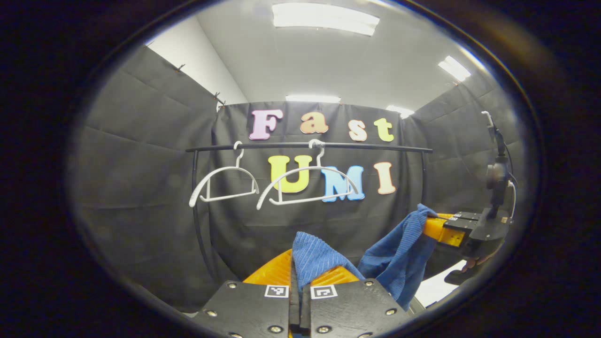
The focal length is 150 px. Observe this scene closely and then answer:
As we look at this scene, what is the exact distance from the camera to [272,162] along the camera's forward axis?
1165 millimetres

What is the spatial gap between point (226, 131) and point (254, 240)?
1.089 metres

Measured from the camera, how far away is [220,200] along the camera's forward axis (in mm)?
1006

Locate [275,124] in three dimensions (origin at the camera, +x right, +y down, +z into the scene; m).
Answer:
(-0.215, -0.481, 1.271)

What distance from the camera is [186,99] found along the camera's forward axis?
828mm

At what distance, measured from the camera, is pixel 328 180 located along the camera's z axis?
3.780ft

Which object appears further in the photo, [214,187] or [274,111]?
[274,111]

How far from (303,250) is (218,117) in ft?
5.125

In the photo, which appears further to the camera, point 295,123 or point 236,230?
point 295,123

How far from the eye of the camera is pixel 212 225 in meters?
0.950

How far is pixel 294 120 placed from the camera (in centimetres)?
125.7

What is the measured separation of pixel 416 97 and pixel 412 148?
2490 millimetres

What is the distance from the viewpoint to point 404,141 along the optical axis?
103.3 cm

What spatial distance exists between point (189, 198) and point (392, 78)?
9.902ft

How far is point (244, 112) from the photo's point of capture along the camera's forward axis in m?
1.294

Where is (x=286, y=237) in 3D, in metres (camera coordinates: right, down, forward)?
(-0.097, 0.530, 0.960)

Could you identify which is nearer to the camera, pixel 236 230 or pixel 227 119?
pixel 236 230

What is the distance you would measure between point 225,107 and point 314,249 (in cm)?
164.4

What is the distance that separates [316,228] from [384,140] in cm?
95.9

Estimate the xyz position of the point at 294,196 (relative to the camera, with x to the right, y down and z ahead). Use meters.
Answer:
(-0.039, 0.211, 1.100)

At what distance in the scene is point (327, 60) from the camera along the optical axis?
5.301ft
